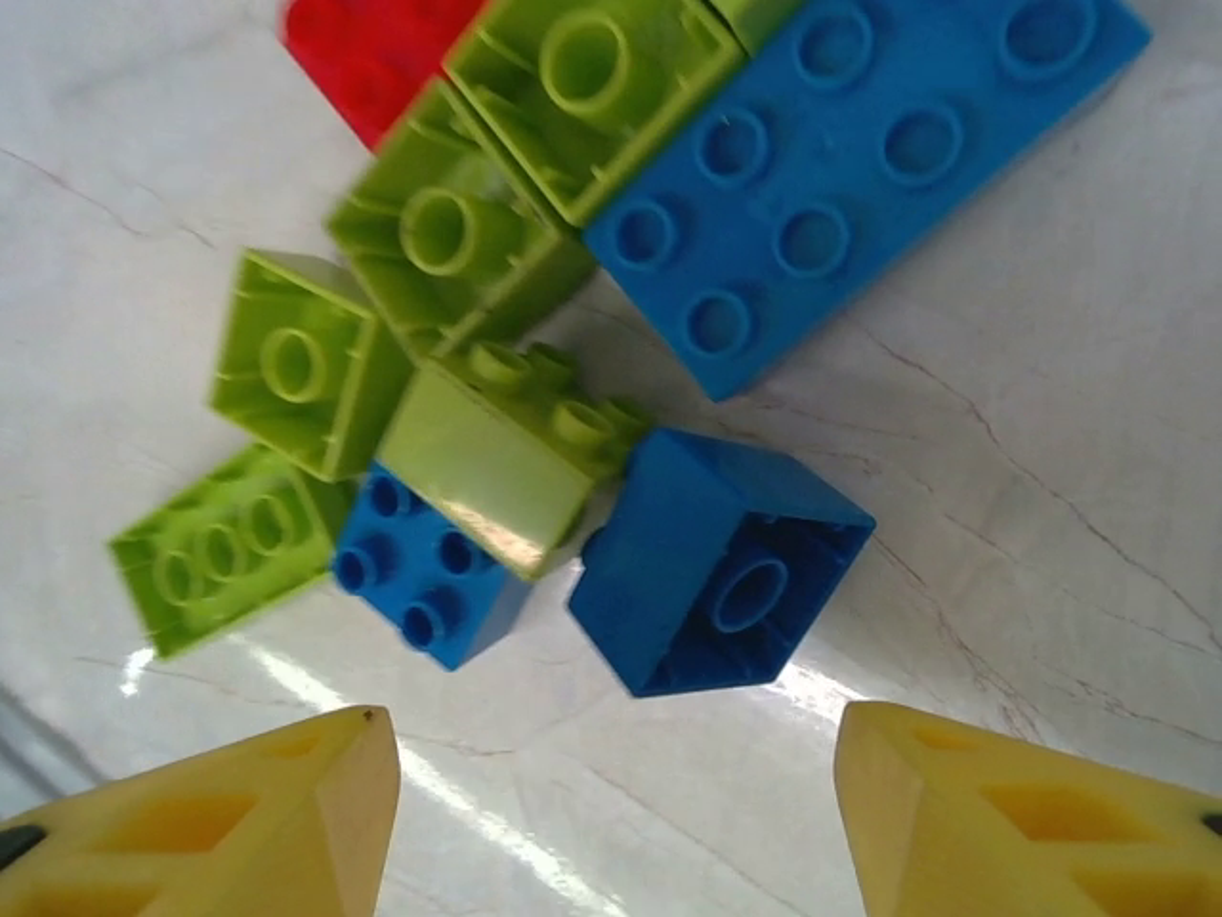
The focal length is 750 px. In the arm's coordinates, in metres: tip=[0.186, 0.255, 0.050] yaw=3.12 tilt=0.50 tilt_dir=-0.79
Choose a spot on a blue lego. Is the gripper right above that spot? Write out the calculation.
Blue lego: at (728, 545)
Where the gripper would land: (640, 711)
Error right in the picture ≈ 0.011 m
Error up in the picture ≈ 0.024 m
Picture right, in the arm's axes = (cos(yaw), sin(yaw)) = (cos(3.12), sin(3.12)) = (-1.000, 0.022)
Picture up, in the arm's axes = (-sin(yaw), cos(yaw)) = (-0.022, -1.000)
Move = error right × picture right + error up × picture up = 0.011 × (-1.000, 0.022) + 0.024 × (-0.022, -1.000) = (-0.012, -0.024) m
Target = tip + move = (0.186, 0.255) + (-0.012, -0.024) = (0.174, 0.231) m
Length of the move = √((-0.012)² + (-0.024)²) = 0.027 m
Lined up (within 0.02 m)? 0.027 ≥ 0.02, so no
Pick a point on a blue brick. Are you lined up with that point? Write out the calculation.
Blue brick: at (447, 597)
Where the gripper would land: (640, 711)
Error right in the picture ≈ -0.041 m
Error up in the picture ≈ 0.008 m
Picture right, in the arm's axes = (cos(yaw), sin(yaw)) = (cos(3.12), sin(3.12)) = (-1.000, 0.022)
Picture up, in the arm's axes = (-sin(yaw), cos(yaw)) = (-0.022, -1.000)
Move = error right × picture right + error up × picture up = -0.041 × (-1.000, 0.022) + 0.008 × (-0.022, -1.000) = (0.041, -0.009) m
Target = tip + move = (0.186, 0.255) + (0.041, -0.009) = (0.227, 0.246) m
Length of the move = √(0.041² + (-0.009)²) = 0.042 m
Lined up (within 0.02 m)? 0.042 ≥ 0.02, so no
